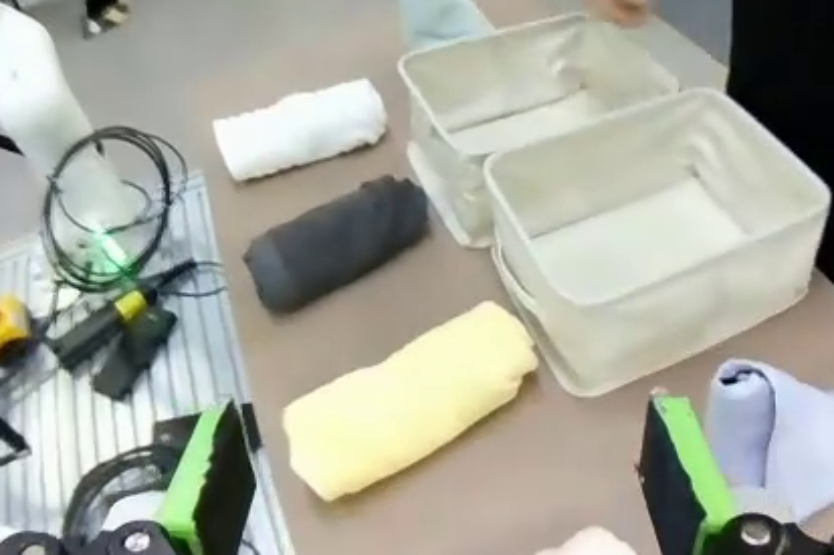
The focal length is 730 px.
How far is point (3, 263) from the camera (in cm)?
111.4
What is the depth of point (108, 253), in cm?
103.3
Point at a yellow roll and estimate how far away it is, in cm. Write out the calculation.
Location: (382, 416)
Endpoints: (290, 465), (530, 340)
Apparent size = √((530 − 290)² + (465 − 340)²) = 271 px
Physical size ≈ 23.8 cm
Depth = focal length × physical size ÷ apparent size = 730 × 23.8 ÷ 271 = 64.1 cm
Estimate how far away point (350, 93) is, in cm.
94.4
